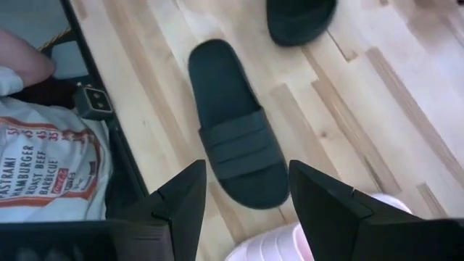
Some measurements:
Operator: Please give the horizontal and the vertical move that line up the jaws with the pink slide at column 280, row 245.
[A] 1.9 inches to the right, then 6.8 inches up [B] 1.9 inches to the left, then 6.8 inches up [C] 1.9 inches to the left, then 6.8 inches down [D] 1.9 inches to the right, then 6.8 inches down
Robot: D
Operator: Is the separation between the mid-table black slide at column 247, row 160 and the tool tip below 10 inches?
[A] Yes [B] No
Robot: A
Operator: Report the distance the pink slide at column 280, row 245 lies ahead of the fingertips along the gripper's heading.
[A] 8.4 inches [B] 4.7 inches
Robot: B
Operator: How far am I from the wide strap, measured at the fingertips?
[A] 7.5 inches [B] 3.6 inches [C] 0.8 inches [D] 1.7 inches
Robot: A
